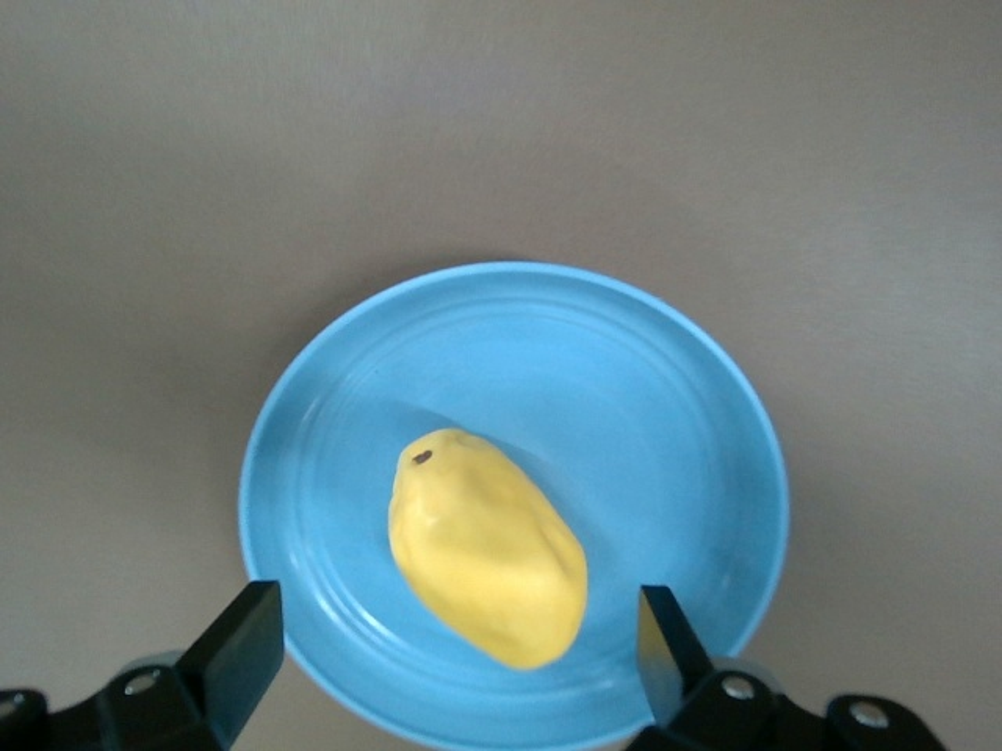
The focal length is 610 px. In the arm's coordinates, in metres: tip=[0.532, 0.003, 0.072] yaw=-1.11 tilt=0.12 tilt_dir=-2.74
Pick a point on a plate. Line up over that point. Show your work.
Plate: pixel (631, 418)
Where the gripper would land: (468, 563)
Error right in the picture ~ 0.058 m
Error up in the picture ~ 0.028 m
Picture right, in the arm's axes = (cos(yaw), sin(yaw)) = (cos(-1.11), sin(-1.11)) = (0.445, -0.896)
Picture up, in the arm's axes = (-sin(yaw), cos(yaw)) = (0.896, 0.445)
Move = error right * picture right + error up * picture up = 0.058 * (0.445, -0.896) + 0.028 * (0.896, 0.445) = (0.051, -0.040) m
New position = tip + move = (0.532, 0.003) + (0.051, -0.040) = (0.583, -0.037) m
Length of the move = sqrt(0.051**2 + (-0.040)**2) = 0.065 m
Lined up before the move (within 0.02 m)? 0.065 >= 0.02, so no
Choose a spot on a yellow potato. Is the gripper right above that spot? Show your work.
Yellow potato: pixel (486, 551)
Where the gripper would land: (468, 563)
Error right in the picture ~ 0.005 m
Error up in the picture ~ 0.003 m
Picture right, in the arm's axes = (cos(yaw), sin(yaw)) = (cos(-1.11), sin(-1.11)) = (0.445, -0.896)
Picture up, in the arm's axes = (-sin(yaw), cos(yaw)) = (0.896, 0.445)
Move = error right * picture right + error up * picture up = 0.005 * (0.445, -0.896) + 0.003 * (0.896, 0.445) = (0.005, -0.003) m
New position = tip + move = (0.532, 0.003) + (0.005, -0.003) = (0.537, 0.000) m
Length of the move = sqrt(0.005**2 + (-0.003)**2) = 0.006 m
Lined up (within 0.02 m)? 0.006 < 0.02, so yes
